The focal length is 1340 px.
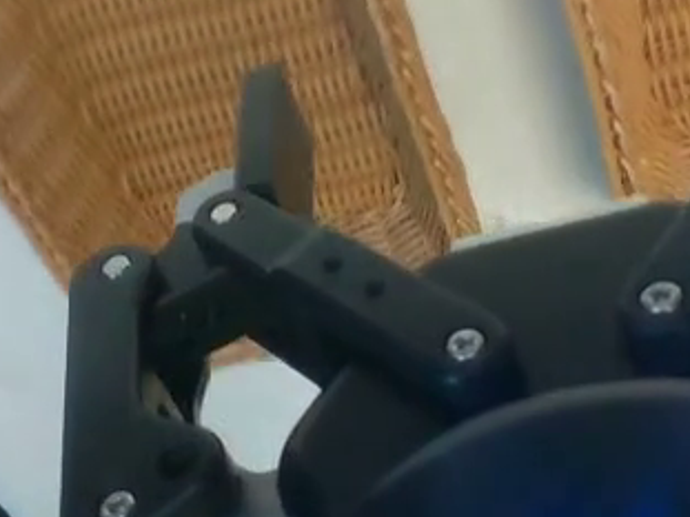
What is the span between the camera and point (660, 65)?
60.6 cm

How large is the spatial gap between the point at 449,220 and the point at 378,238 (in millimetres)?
77

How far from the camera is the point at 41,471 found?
2.865 ft

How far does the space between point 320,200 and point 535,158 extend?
109mm

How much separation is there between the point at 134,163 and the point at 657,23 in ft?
0.837

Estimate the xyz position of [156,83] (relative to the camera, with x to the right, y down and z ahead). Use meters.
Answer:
(-0.087, -0.081, 0.617)

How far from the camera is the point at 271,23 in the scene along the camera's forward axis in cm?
59.1

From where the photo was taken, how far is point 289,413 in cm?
81.6

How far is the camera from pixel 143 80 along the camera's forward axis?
0.616 metres

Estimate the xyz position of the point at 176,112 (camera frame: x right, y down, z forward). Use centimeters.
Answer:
(-7.9, -6.9, 63.0)

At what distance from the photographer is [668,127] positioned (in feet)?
2.065

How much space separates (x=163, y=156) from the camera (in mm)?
651

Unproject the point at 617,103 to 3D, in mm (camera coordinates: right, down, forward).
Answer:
(114, -65, 559)

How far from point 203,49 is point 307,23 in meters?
0.050

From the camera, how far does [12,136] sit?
58.8 cm

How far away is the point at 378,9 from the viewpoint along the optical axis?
520 millimetres
